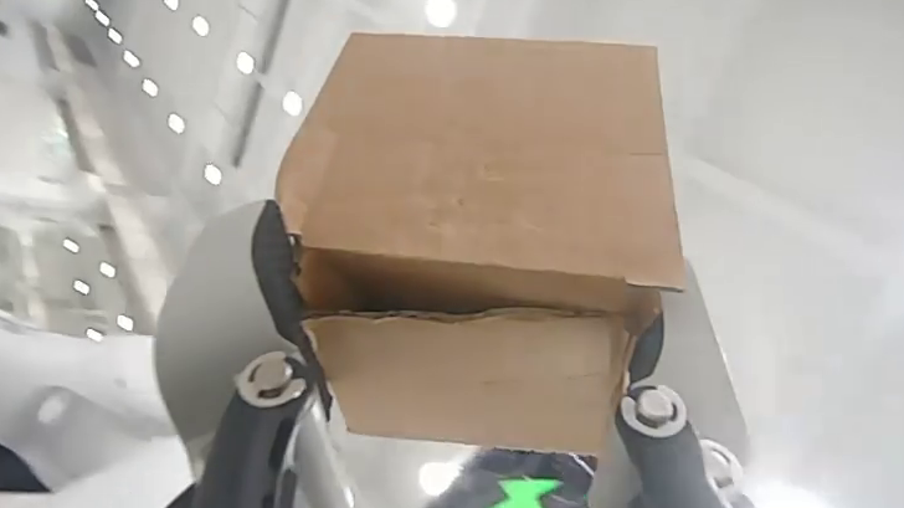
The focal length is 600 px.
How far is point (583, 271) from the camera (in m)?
0.104
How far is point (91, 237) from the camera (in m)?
7.918
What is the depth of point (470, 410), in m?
0.139
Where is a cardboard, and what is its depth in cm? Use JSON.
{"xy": [481, 213], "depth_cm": 11.4}
